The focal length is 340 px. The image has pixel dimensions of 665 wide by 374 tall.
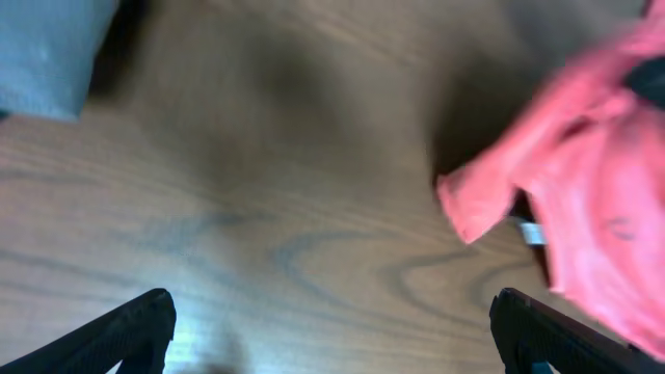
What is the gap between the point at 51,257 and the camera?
0.249 m

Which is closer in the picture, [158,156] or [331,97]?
[158,156]

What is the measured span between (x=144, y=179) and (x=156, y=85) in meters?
0.081

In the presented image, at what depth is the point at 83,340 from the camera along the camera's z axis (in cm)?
6.4

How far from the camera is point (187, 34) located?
298 mm

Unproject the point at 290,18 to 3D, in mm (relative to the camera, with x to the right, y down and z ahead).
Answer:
(-44, -166, 329)

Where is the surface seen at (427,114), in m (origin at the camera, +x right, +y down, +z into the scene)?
(0.099, -0.078, 0.363)

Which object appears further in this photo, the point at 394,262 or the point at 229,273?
the point at 394,262

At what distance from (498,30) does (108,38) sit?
41.4 centimetres

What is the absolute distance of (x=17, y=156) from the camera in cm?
25.0

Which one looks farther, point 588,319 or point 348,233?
point 588,319

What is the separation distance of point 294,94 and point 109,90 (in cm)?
15.4

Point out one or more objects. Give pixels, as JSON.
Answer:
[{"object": "shirt", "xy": [591, 187]}]

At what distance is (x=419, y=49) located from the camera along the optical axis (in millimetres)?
370

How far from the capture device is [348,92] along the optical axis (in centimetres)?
33.8

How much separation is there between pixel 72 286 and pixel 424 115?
348 mm

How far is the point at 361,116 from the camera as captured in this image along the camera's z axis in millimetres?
339

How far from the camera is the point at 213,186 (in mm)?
289
